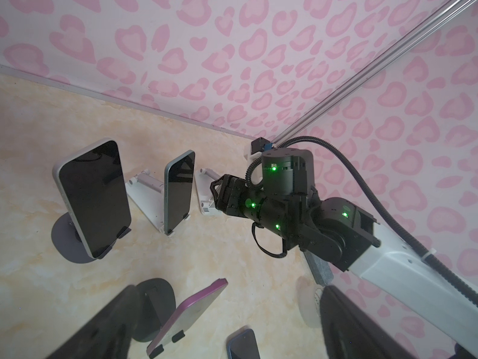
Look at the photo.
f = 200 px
- Quick check: how far is the white stand near 205,175 from the phone near 88,175?
- ~33.0 centimeters
- Set the gripper width for the phone near 88,175: how wide is it?
- ~7.1 centimeters
